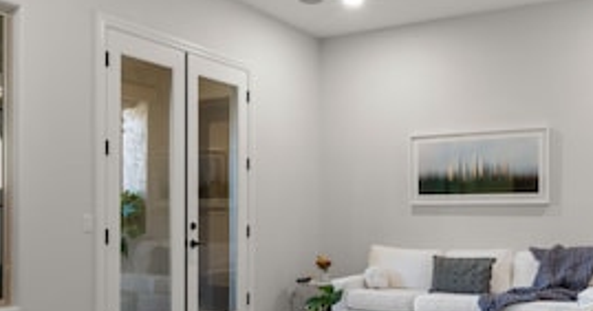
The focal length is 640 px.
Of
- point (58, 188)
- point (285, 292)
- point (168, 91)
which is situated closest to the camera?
point (58, 188)

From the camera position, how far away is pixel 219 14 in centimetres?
544

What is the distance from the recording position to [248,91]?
18.6ft

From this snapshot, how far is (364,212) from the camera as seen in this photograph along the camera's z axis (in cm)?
623

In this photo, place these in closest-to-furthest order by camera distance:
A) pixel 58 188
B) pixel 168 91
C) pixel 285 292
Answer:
pixel 58 188, pixel 168 91, pixel 285 292

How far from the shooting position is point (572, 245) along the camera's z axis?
5.06 metres

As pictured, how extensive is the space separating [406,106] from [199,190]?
84.9 inches

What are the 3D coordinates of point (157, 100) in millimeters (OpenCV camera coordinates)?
(-998, -394, 4891)

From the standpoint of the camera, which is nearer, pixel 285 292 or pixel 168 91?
pixel 168 91

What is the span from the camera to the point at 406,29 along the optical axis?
6155 mm

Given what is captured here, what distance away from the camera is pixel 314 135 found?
21.3 feet

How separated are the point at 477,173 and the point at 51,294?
3.54 meters

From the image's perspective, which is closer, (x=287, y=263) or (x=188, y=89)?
(x=188, y=89)

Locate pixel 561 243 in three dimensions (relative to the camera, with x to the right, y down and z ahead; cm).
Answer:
(223, 74, 512)

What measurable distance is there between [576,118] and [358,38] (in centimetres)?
230

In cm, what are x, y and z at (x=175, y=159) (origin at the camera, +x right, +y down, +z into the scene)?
(-90, 4, 500)

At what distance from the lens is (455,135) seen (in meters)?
5.74

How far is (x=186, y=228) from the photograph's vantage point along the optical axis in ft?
16.4

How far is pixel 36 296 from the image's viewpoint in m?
3.96

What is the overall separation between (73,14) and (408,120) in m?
3.08

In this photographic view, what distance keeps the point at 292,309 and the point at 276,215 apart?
3.03 ft

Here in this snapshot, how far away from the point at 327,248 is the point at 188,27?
2.59 meters

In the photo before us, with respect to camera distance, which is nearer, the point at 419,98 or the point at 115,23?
the point at 115,23
